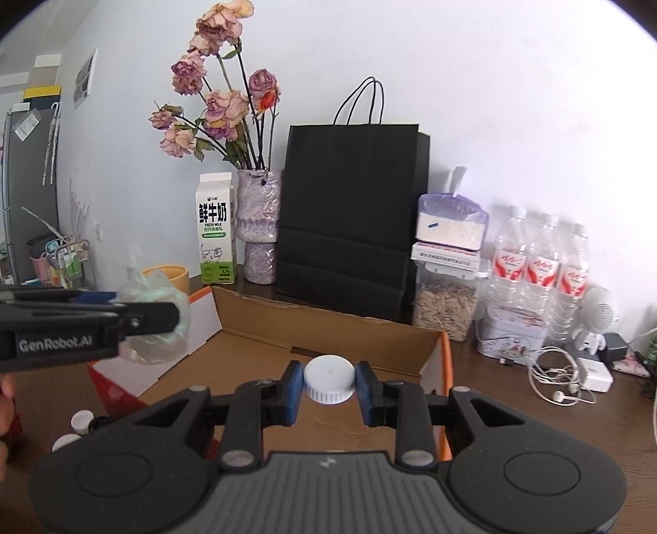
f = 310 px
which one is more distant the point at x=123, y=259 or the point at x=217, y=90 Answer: point at x=123, y=259
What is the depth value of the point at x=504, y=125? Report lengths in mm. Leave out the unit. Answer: 406
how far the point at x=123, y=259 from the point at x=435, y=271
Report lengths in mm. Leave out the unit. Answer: 1356
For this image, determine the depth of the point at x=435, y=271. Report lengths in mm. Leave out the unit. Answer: 418
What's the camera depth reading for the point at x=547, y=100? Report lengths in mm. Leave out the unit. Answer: 345
